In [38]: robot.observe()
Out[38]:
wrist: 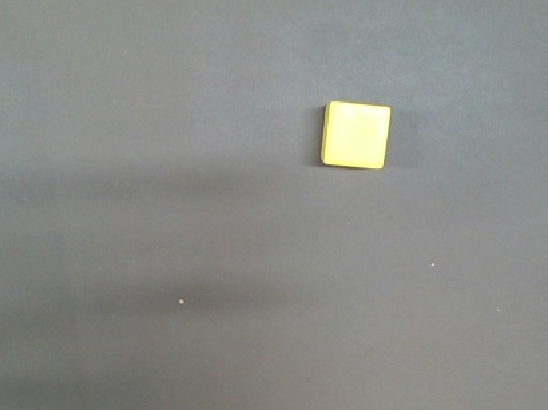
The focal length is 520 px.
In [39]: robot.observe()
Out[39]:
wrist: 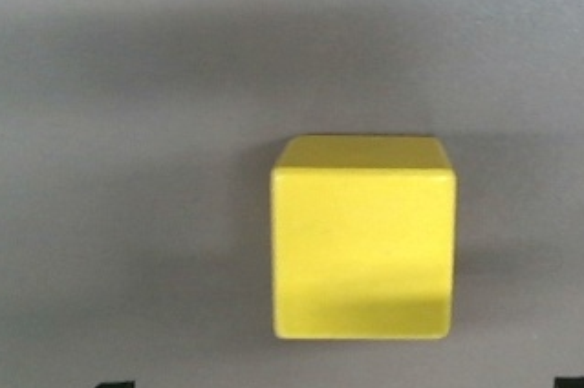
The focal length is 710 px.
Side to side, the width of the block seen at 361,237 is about 2.0 inches.
